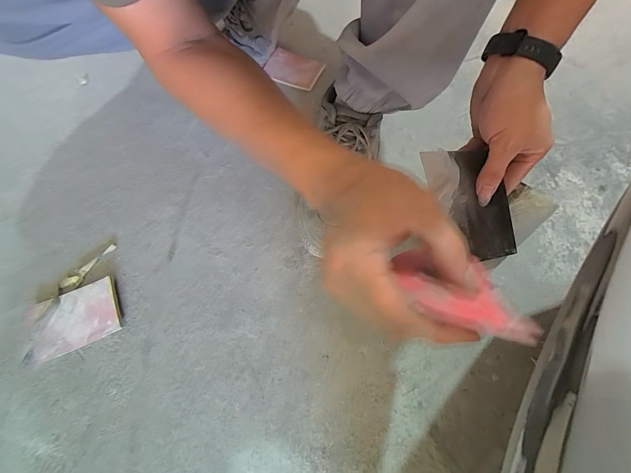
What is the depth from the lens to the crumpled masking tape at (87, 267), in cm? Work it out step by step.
Edges: (59, 291), (116, 245)
True size across the line of sight: about 9.9 cm
Size in the image = sqrt((116 - 59)^2 + (291 - 245)^2) = 73 px
Focal length: about 290 px
Depth = focal length * true size / size in the image = 290 * 9.9 / 73 = 39.3 cm
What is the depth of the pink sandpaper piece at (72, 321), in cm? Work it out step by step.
Edges: (23, 359), (121, 318)
True size across the line of sight: about 13.3 cm
Size in the image = sqrt((121 - 23)^2 + (359 - 318)^2) = 106 px
Depth = focal length * true size / size in the image = 290 * 13.3 / 106 = 36.4 cm
